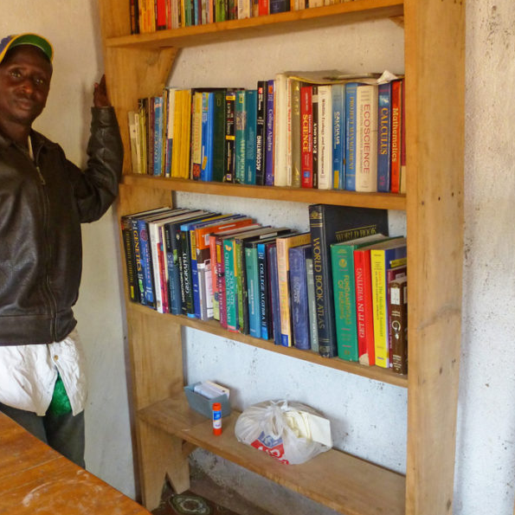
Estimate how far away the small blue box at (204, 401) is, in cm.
250.4
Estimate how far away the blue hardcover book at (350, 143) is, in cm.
171.1
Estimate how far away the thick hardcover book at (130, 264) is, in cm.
242.4
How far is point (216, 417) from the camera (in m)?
2.369
